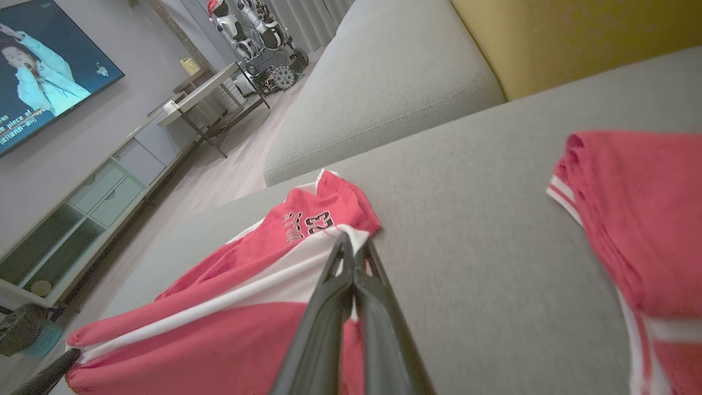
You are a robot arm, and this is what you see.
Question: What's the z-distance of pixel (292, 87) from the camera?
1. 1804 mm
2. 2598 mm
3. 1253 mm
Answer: 2

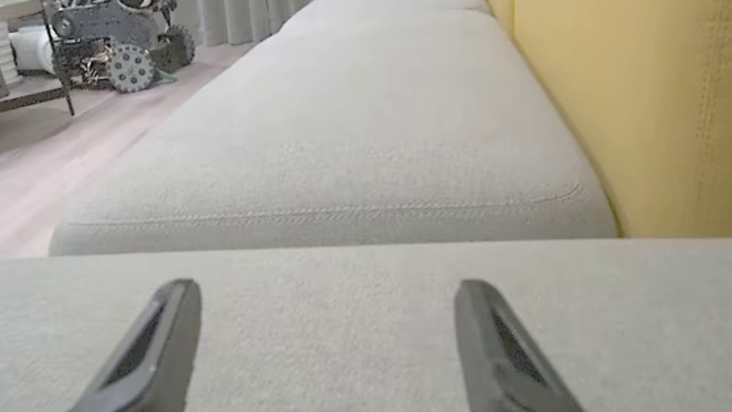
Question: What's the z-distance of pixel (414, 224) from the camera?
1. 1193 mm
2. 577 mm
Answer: 2

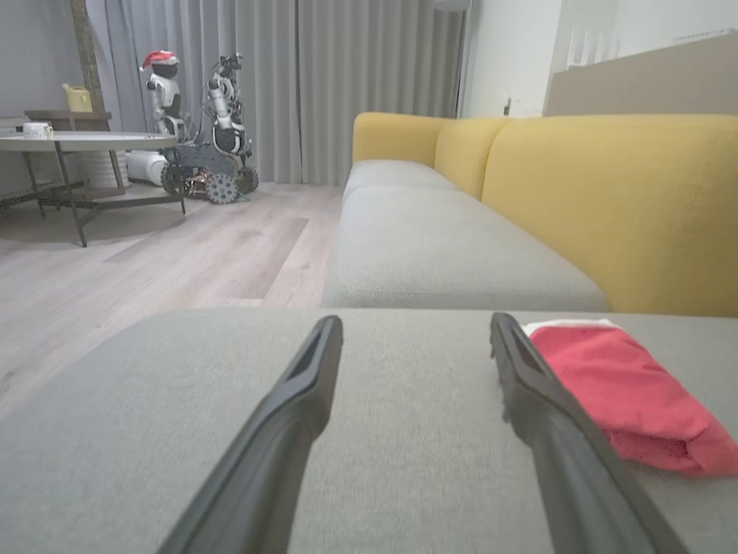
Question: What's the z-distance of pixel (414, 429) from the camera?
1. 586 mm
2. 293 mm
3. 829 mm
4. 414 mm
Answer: 2

